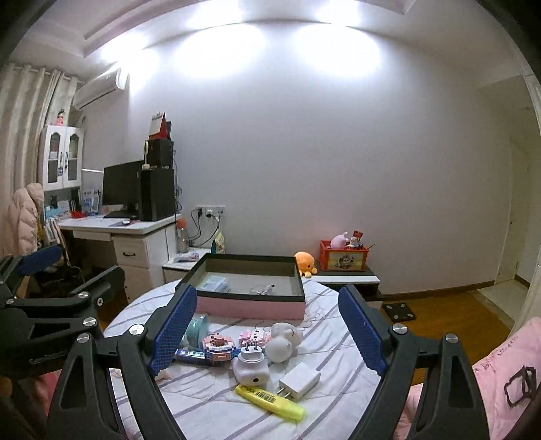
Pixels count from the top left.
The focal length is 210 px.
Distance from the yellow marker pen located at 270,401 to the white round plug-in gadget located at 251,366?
0.06 metres.
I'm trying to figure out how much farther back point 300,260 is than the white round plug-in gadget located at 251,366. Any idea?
1.05 metres.
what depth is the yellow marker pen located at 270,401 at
0.20 metres.
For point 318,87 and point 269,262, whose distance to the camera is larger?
Point 318,87.
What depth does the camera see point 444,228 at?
1.41 metres.
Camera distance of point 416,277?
1.54 metres.
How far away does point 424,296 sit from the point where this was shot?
1.55 metres.
